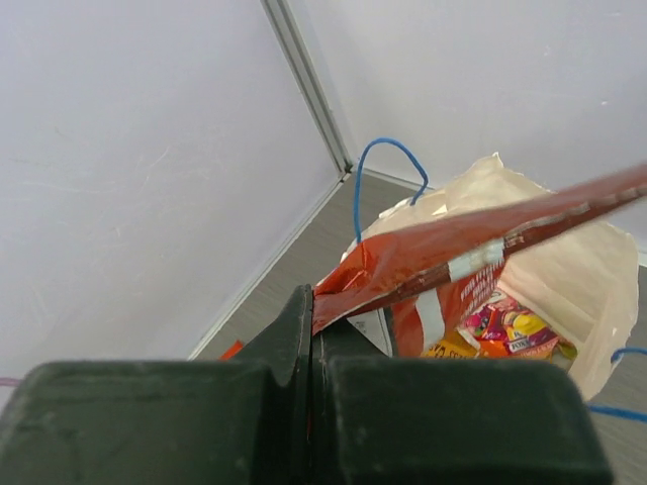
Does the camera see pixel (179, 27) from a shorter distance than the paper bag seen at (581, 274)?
no
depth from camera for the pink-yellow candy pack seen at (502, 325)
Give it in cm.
49.2 cm
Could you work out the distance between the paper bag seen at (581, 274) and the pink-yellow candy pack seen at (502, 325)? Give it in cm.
11.5 cm
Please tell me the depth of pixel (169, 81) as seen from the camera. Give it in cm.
58.9 cm
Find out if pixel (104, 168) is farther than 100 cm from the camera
no
